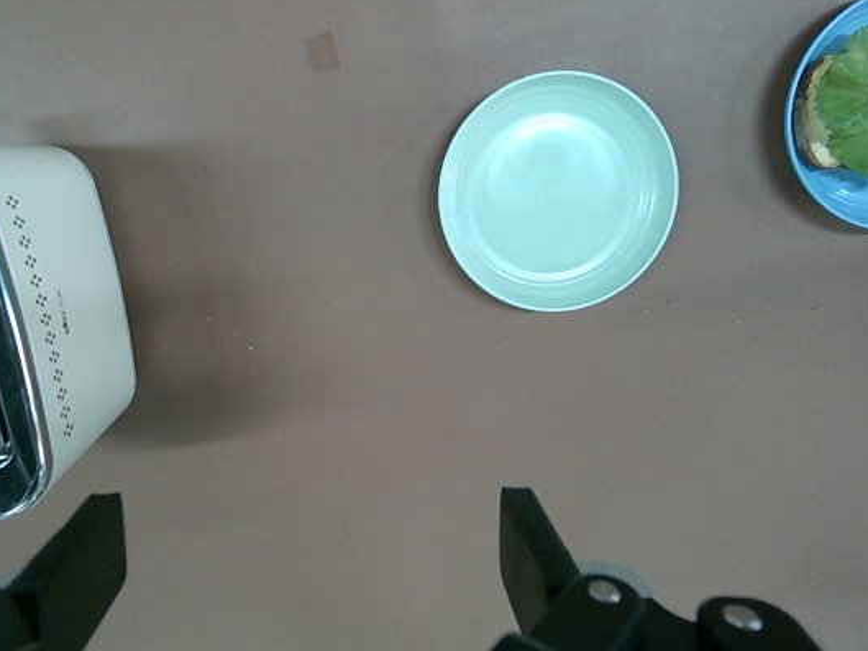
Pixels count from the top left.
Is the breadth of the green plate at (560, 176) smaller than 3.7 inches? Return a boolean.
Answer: false
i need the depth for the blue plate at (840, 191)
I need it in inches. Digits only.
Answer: 21
